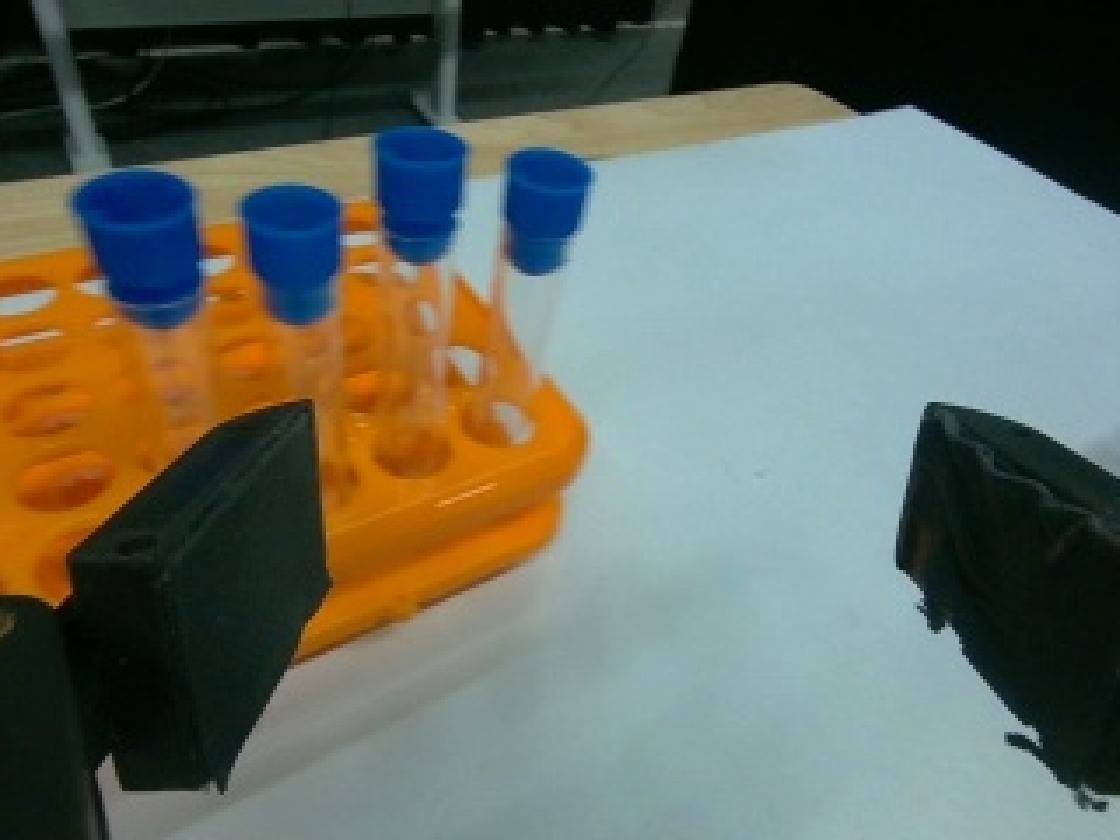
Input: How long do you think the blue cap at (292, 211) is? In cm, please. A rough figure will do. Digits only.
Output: 2
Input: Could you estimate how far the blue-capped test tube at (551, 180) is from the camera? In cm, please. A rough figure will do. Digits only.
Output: 14
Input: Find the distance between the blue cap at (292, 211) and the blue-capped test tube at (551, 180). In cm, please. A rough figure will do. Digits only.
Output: 5
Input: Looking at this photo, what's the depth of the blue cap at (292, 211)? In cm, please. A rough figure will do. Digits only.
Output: 12
